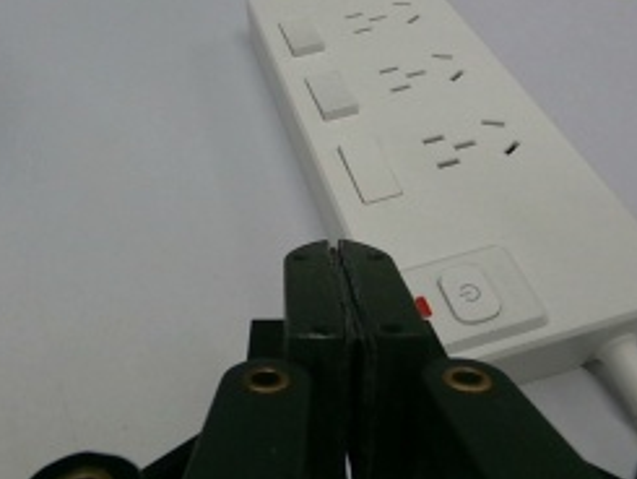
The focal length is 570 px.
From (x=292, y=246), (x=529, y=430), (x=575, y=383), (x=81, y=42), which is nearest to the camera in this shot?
(x=529, y=430)

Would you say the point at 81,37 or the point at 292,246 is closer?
the point at 292,246

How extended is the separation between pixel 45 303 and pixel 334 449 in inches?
6.27

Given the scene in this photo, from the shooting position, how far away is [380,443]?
78mm

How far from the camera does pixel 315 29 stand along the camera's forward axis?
0.825 ft

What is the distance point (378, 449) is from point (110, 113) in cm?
23.6

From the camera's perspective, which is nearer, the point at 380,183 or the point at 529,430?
the point at 529,430

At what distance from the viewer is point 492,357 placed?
154mm

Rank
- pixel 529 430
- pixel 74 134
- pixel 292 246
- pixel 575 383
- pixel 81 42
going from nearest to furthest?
pixel 529 430
pixel 575 383
pixel 292 246
pixel 74 134
pixel 81 42

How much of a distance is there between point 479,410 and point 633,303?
116 millimetres

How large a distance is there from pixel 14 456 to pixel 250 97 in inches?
7.01

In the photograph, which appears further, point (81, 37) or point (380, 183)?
point (81, 37)

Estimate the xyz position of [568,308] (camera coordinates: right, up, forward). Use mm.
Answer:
(69, -19, 160)

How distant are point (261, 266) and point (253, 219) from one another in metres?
0.023

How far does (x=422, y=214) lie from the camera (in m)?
0.183

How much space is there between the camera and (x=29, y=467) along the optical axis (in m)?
0.163

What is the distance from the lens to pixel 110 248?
8.45 inches

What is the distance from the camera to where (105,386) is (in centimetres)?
17.9

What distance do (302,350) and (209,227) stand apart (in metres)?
0.149

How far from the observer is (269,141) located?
9.72 inches

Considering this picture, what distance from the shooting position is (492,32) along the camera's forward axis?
0.287 metres

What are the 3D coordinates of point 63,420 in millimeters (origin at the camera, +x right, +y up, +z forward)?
(-81, -57, 172)

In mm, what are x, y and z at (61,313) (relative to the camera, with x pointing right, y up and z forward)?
(-93, -27, 197)
